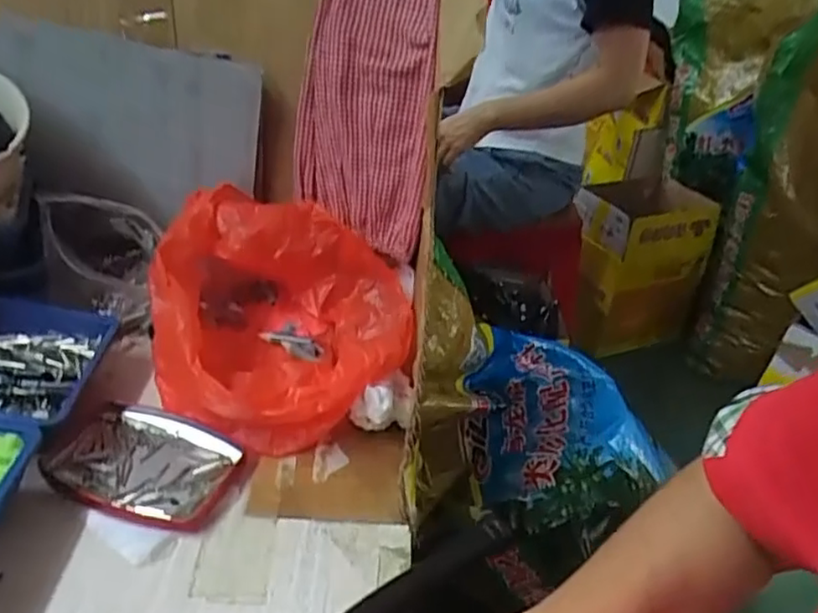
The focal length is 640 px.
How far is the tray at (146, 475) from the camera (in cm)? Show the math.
Edges: (39, 457), (212, 514)
Real size ≈ 12.5 cm
Size in pixels = √((212 - 39)² + (514 - 457)²) = 182 px
Depth = focal length · real size / size in pixels = 640 · 12.5 / 182 = 44.0 cm
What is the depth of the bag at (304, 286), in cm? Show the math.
Edges: (280, 202), (280, 455)
Real size ≈ 20.1 cm
Size in pixels = 455 - 202 = 253 px
Depth = focal length · real size / size in pixels = 640 · 20.1 / 253 = 50.8 cm
